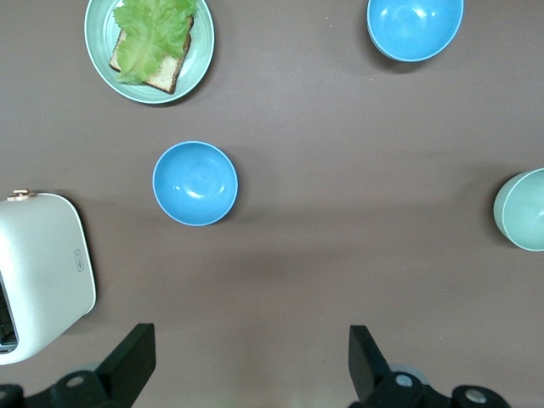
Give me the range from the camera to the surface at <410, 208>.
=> roughly 57.2 centimeters
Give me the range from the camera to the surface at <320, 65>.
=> roughly 52.8 centimeters
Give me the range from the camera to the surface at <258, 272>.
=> roughly 60.1 centimeters
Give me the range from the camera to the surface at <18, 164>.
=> roughly 57.0 centimeters
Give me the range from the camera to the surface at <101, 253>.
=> roughly 60.0 centimeters
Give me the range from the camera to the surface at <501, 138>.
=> roughly 54.6 centimeters
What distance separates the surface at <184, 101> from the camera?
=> roughly 54.4 centimeters
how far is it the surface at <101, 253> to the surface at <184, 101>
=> roughly 31.4 centimeters
